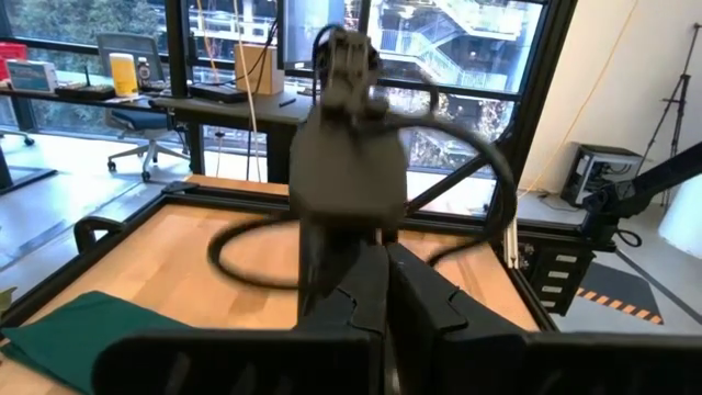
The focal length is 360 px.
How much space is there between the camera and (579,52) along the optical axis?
2894mm

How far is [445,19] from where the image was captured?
3058mm

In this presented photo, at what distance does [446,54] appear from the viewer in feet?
10.398

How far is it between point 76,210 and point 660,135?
15.208 feet

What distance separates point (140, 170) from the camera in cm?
301.8

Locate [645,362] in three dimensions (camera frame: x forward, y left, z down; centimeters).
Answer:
(3.5, -2.9, 1.6)

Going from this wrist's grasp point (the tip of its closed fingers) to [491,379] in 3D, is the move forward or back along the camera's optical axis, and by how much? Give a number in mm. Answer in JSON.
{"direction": "back", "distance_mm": 69}

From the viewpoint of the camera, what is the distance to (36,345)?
414mm

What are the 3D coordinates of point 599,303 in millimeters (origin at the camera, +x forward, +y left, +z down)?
(2056, -1432, 597)

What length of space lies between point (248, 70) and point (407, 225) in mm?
843

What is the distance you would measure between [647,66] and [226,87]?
3.415 m

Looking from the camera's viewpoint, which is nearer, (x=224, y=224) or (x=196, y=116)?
(x=224, y=224)

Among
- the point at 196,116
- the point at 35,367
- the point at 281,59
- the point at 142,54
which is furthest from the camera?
the point at 142,54

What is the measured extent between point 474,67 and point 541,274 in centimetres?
284.6

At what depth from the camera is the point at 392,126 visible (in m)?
0.199

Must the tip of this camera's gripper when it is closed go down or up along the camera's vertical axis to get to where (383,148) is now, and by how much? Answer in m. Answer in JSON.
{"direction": "up", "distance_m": 0.049}

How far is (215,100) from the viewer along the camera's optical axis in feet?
3.729

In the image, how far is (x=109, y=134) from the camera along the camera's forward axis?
11.022ft

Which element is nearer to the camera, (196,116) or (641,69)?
(196,116)

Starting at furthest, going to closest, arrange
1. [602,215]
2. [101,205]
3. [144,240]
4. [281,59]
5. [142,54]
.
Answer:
[142,54] > [101,205] > [281,59] > [602,215] > [144,240]

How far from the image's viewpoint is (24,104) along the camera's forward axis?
325.5 cm

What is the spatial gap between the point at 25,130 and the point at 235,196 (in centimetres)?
383.5

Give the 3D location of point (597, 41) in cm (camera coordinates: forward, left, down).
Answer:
(286.0, -197.6, -130.3)

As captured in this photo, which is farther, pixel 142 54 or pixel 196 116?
pixel 142 54

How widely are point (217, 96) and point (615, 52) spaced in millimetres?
3241

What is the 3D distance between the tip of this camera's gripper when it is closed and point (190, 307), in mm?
491

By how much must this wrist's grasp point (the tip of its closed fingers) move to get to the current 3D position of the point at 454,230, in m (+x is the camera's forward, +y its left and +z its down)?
(0.678, -0.212, 0.047)
